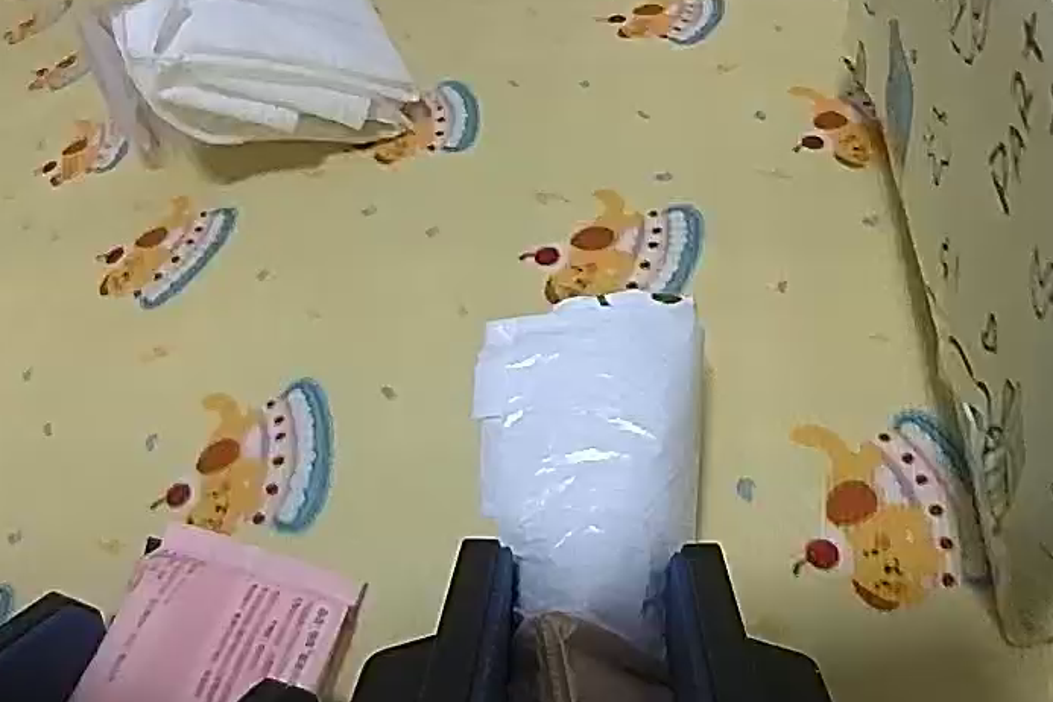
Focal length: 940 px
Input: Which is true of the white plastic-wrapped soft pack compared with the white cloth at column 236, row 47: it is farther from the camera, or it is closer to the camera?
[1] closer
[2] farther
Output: [1]
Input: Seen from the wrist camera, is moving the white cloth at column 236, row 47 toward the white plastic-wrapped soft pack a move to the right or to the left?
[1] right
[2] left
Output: [1]
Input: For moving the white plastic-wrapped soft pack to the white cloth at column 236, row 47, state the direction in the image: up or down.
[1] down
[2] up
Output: [2]
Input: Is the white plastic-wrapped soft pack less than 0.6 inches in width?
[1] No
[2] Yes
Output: [1]
